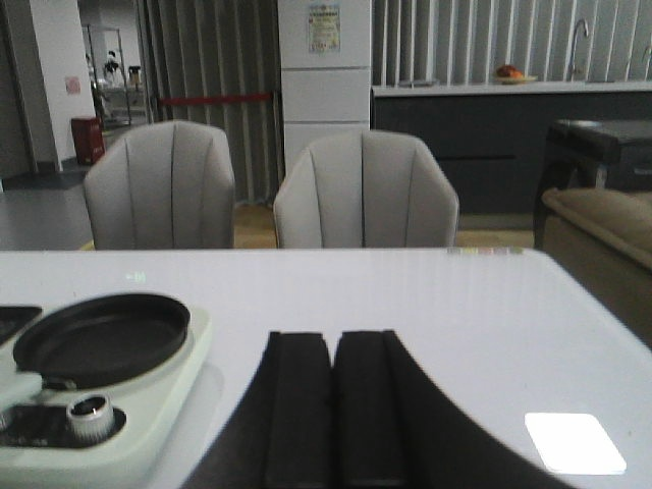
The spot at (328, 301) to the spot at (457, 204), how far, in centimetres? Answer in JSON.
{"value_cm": 62.7}

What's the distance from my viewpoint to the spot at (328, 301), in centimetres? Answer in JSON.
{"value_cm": 76.6}

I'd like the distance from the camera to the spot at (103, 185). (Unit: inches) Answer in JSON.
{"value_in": 61.7}

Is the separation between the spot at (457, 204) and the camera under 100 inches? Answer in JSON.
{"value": true}

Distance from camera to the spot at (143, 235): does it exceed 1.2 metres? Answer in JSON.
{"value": true}

